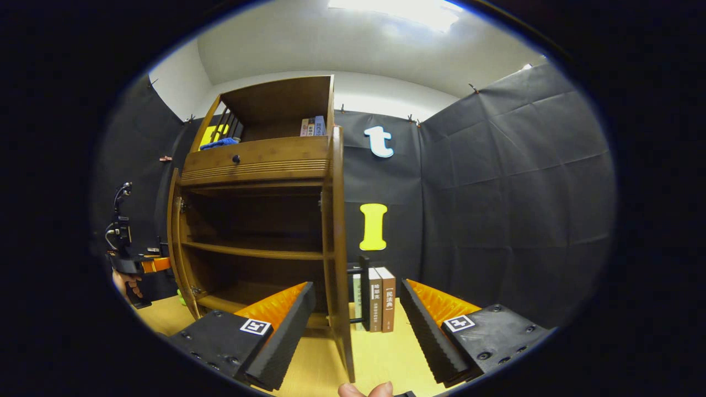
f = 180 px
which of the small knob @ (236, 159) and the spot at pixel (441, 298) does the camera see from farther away The small knob @ (236, 159).
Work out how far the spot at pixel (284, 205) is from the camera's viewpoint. About 84.3 centimeters.
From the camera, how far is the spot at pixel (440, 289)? About 88.6 centimeters.
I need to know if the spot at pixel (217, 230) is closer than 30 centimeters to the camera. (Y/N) N.
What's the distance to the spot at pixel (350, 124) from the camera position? About 119.1 centimeters.
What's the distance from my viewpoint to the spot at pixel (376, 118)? About 124.7 centimeters.
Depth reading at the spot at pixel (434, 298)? About 9.7 centimeters.
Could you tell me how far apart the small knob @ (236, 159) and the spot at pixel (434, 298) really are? About 58.0 centimeters.
